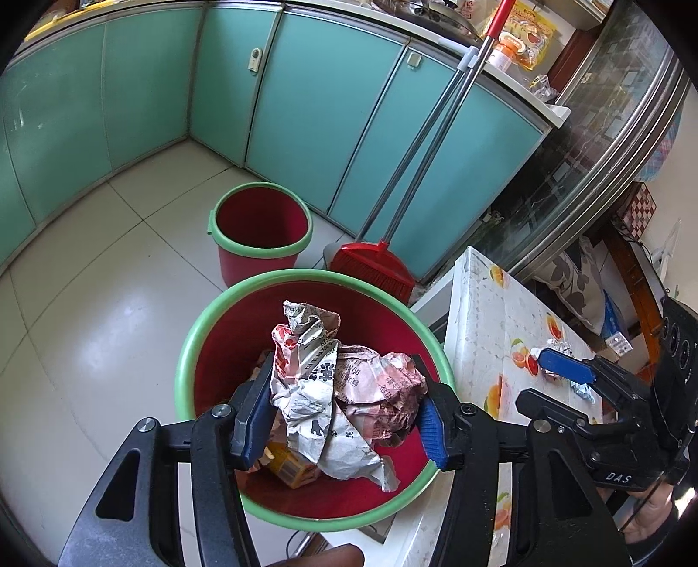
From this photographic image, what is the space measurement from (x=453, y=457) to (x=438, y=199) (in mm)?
789

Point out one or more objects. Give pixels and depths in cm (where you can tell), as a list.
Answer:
- crumpled paper wad [340, 384]: 8.2 cm
- smaller bin [262, 248]

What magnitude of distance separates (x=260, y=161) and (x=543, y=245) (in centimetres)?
99.5

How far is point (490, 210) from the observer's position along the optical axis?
749 millimetres

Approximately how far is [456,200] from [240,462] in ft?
2.651

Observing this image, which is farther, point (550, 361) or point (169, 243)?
point (169, 243)

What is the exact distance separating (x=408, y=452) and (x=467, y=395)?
0.104 m

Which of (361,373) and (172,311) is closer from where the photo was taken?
(361,373)

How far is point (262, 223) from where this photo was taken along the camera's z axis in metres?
0.739

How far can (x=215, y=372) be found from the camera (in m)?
0.223

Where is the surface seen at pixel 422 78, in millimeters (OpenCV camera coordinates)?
(204, -542, 520)

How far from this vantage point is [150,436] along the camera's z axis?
5.6cm

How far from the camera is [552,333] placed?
0.430 meters

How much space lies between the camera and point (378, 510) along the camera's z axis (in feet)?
0.522

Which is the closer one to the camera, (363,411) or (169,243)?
(363,411)

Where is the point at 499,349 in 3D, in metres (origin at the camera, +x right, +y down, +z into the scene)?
(0.233, 0.094, 0.346)

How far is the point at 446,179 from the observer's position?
689mm

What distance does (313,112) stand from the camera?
2.369 ft
